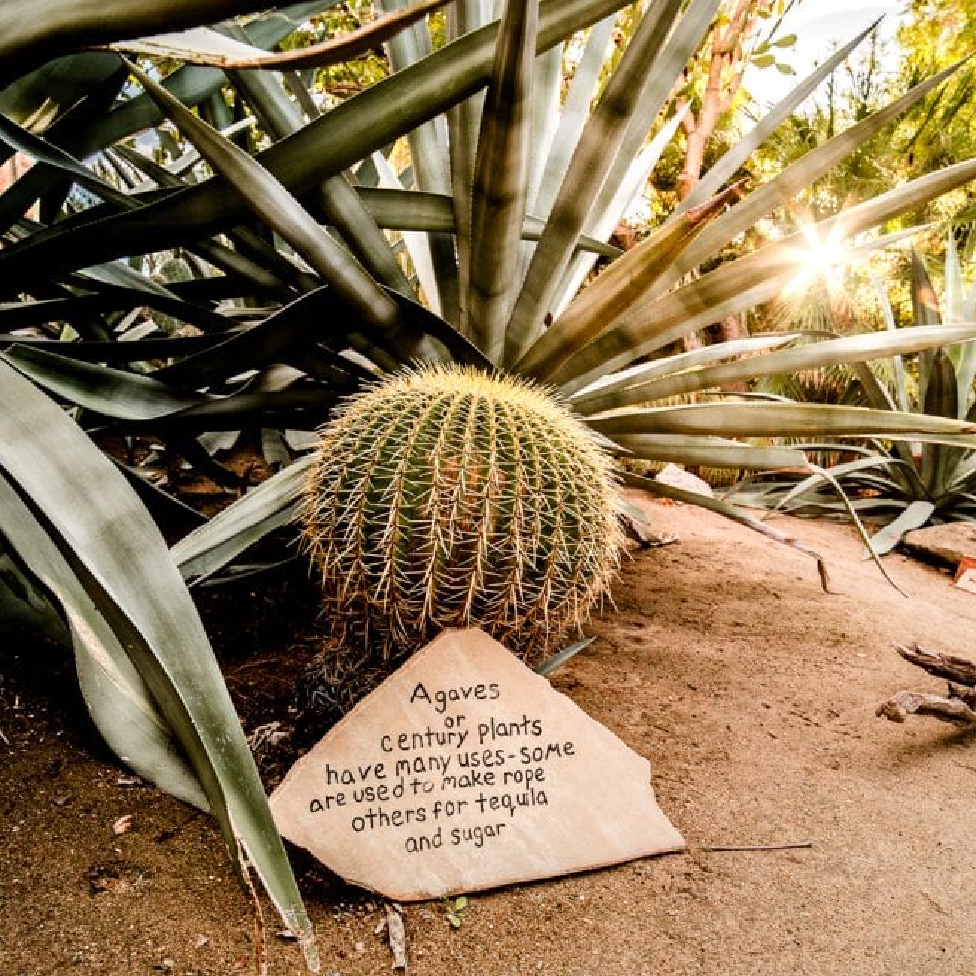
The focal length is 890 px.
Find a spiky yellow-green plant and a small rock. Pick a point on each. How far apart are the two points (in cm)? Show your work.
Spiky yellow-green plant: pixel (461, 513), depth ≈ 91.3 cm
Small rock: pixel (973, 546), depth ≈ 225.3 cm
Offset across the image ≈ 139.8 cm
Depth offset = 225.3 - 91.3 = 134.0 cm
Straight-line distance = √(offset across the image² + depth offset²) = √(139.8² + 134.0²) = 193.6 cm
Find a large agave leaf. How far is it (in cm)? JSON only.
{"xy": [119, 584], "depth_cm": 65.0}
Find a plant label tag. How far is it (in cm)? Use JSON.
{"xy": [470, 781], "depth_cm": 87.2}
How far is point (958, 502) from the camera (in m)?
2.391
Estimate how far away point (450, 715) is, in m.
0.893
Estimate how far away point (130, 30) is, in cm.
63.1
